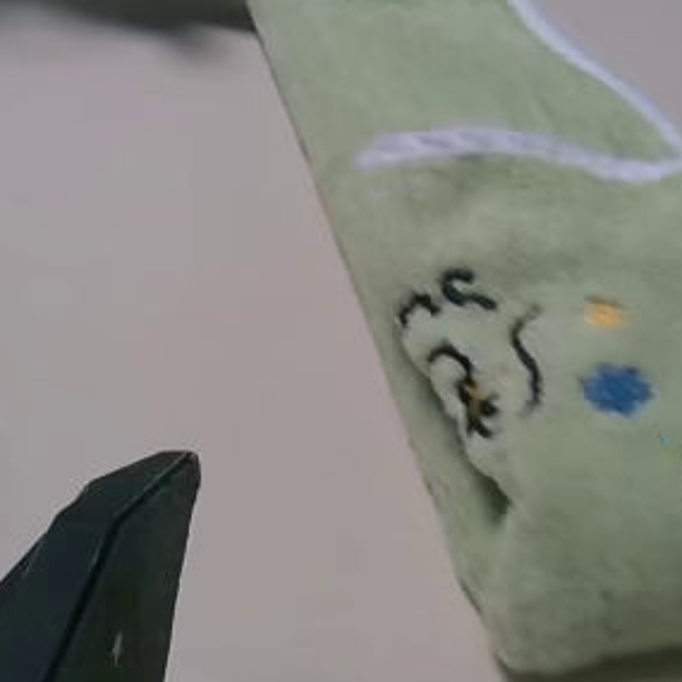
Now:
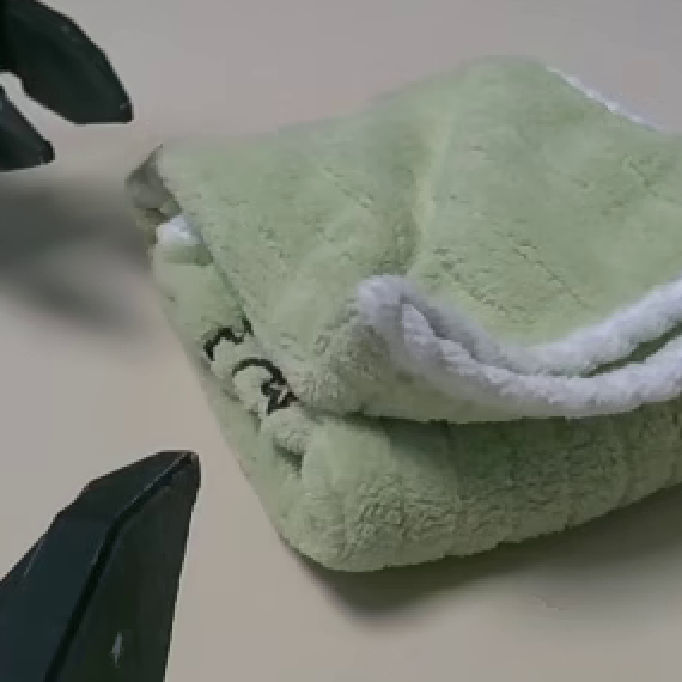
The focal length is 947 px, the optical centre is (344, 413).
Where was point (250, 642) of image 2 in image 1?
[304, 393]
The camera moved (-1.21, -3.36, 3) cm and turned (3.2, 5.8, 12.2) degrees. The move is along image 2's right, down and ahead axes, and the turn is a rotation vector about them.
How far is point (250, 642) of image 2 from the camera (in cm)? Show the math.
In image 1: (304, 393)
Lens distortion: small
Corrected for the turn = (304, 393) rotated by (-3.2, -5.8, -12.2) degrees = (210, 465)
Shift in y = 465 - 642 = -177 px
Pixels from centre = 465 - 413 = 52 px
Depth = (focal length * move down - pixels from centre * move ahead) / shift = (947 * (-3.36) - 52 * 3) / (-177) = (-3181.92 - 156) / (-177) = -3337.92 / (-177) = 18.9 cm
